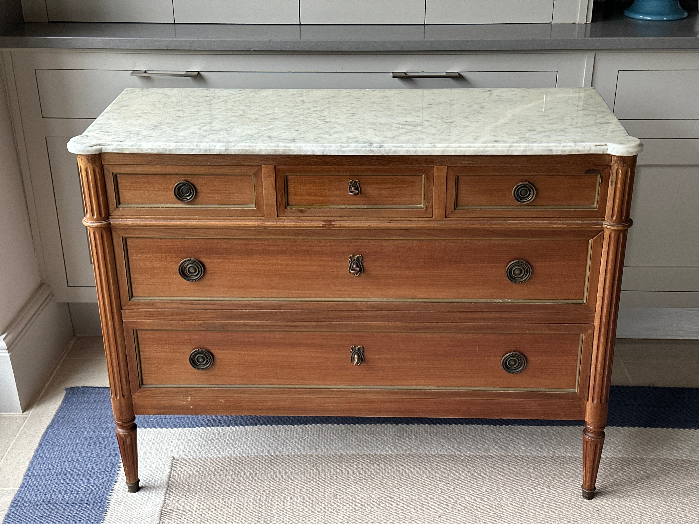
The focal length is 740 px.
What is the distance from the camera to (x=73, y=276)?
8.07ft

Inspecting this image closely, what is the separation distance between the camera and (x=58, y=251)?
242 centimetres

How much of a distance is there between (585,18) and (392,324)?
1.24 meters

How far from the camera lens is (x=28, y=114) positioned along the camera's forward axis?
7.35 ft

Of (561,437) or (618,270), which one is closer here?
(618,270)

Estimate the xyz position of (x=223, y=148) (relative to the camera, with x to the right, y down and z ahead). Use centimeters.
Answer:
(-27, -24, 156)

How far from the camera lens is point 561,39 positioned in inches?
82.5

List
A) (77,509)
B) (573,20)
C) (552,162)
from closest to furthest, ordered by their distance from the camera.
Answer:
(552,162) < (77,509) < (573,20)

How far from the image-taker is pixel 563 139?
157cm

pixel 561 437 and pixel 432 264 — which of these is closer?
pixel 432 264

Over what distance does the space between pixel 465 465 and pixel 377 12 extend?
1.41 meters

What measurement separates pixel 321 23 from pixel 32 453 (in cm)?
156

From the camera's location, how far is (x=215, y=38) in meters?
2.13

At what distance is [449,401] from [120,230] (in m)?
0.89

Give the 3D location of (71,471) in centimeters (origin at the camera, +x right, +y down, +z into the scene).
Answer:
(-76, 57, 201)

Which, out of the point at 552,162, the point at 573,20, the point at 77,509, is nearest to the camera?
the point at 552,162

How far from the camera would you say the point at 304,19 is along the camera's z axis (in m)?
2.35

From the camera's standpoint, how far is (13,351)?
7.30ft

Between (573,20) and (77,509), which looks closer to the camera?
(77,509)

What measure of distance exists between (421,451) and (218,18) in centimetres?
148

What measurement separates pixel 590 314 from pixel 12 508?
5.00 feet

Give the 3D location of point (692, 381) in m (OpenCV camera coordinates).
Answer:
(1.11, 0.39, 2.38)

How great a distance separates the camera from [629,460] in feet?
6.71
